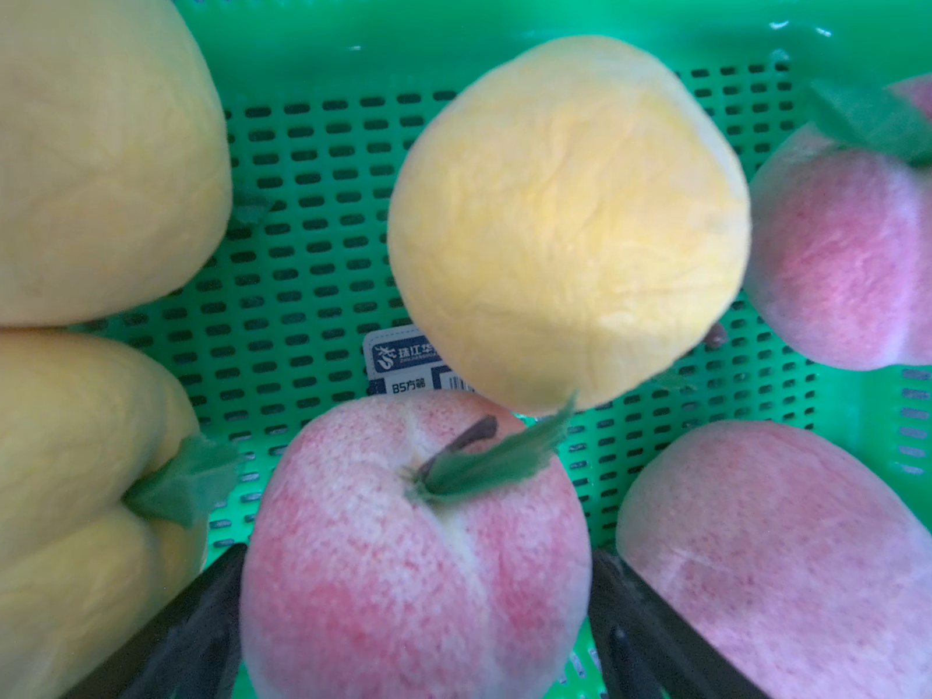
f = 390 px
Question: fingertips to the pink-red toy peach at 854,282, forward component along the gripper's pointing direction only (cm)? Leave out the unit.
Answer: 3.3

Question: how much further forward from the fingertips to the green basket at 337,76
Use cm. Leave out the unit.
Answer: 8.0

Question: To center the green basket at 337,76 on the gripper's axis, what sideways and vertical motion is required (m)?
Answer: 0.023 to the left, 0.103 up

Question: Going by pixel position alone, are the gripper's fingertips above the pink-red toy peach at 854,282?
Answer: no

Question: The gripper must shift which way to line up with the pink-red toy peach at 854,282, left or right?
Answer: right

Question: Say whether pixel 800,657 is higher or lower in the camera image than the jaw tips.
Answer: lower

